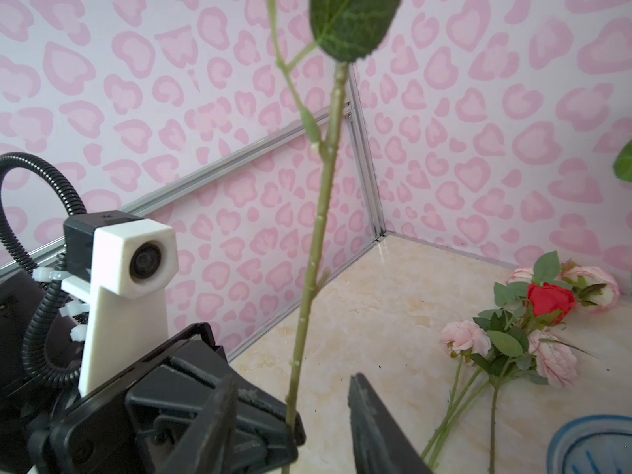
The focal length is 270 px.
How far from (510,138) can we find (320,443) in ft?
2.02

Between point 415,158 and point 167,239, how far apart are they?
69.6cm

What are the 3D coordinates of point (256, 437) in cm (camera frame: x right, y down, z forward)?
(-2.6, 8.1, 11.2)

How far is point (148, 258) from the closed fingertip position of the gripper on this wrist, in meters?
0.09

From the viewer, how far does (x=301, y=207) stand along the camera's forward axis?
0.76 meters

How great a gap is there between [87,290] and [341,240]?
0.78 meters

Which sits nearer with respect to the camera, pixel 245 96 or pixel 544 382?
pixel 544 382

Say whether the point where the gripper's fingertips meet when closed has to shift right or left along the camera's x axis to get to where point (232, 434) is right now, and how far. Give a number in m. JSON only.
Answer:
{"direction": "left", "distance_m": 0.019}

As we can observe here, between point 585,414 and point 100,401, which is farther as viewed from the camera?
point 585,414

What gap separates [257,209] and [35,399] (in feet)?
1.84

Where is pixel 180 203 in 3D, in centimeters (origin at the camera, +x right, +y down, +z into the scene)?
(-30.8, -7.1, 57.1)

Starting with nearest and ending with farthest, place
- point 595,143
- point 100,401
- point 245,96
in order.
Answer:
point 100,401 < point 595,143 < point 245,96

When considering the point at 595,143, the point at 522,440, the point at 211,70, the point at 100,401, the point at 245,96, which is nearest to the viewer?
the point at 100,401

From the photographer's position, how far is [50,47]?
0.40 meters

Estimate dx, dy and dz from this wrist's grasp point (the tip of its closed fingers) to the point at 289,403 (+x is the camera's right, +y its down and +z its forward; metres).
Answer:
(-0.001, 0.017, 0.021)

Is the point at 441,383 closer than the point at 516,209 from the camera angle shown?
Yes

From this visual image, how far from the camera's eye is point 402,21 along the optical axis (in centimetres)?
57.8

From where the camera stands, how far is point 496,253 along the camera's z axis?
26.34 inches

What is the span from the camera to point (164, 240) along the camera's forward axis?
12.9 cm

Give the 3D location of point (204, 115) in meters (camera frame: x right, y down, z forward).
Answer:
(-0.248, -0.252, 0.564)

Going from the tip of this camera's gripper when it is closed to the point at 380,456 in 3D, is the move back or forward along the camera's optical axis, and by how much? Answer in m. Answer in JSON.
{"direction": "back", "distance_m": 0.031}

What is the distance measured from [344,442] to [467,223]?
53.4 centimetres

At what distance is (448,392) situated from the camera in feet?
1.47

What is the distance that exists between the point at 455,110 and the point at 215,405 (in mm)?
670

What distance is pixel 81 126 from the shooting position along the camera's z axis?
1.462 feet

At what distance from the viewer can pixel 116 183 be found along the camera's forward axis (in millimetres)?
494

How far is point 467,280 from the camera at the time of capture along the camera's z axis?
0.63 metres
